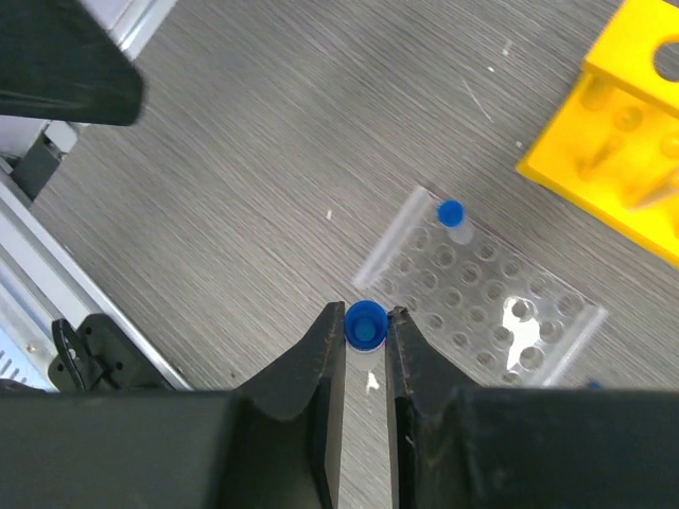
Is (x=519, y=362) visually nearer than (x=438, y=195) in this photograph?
Yes

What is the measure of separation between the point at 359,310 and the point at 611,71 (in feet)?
0.56

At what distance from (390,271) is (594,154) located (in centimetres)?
14.8

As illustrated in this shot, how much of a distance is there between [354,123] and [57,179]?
26.7 centimetres

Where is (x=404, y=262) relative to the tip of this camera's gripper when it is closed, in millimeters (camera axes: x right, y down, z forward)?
(37, -14, 163)

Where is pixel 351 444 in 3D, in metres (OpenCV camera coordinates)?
(0.009, 0.133, 0.318)

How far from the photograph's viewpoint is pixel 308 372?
90 millimetres

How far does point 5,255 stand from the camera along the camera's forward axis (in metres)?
0.42

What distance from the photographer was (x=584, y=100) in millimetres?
269

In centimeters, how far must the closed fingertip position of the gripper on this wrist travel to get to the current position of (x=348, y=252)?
18.0

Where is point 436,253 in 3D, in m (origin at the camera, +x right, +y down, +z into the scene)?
(0.066, 0.000, 0.305)

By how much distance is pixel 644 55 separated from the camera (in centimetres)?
19.7

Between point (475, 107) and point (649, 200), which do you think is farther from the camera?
point (475, 107)

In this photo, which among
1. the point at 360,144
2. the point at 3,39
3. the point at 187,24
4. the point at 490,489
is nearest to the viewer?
the point at 490,489

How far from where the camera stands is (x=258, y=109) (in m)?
0.36

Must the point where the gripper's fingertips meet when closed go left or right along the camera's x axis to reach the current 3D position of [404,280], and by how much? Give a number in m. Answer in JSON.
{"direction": "right", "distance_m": 0.037}

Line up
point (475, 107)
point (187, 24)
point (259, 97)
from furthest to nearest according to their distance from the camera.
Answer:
1. point (187, 24)
2. point (259, 97)
3. point (475, 107)

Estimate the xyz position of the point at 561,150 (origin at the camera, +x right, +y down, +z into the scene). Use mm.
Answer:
(138, -65, 275)

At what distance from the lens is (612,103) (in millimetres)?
267

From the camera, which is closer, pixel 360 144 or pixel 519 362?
pixel 519 362

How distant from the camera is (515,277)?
28.8 centimetres

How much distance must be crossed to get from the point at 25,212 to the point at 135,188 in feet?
0.38

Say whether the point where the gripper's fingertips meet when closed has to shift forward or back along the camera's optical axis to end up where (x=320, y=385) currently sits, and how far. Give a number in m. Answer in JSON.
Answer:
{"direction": "back", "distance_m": 0.065}

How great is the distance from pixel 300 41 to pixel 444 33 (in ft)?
0.35

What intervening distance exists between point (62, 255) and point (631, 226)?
17.06 inches

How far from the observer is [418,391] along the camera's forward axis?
0.08 m

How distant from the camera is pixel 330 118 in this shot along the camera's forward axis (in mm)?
339
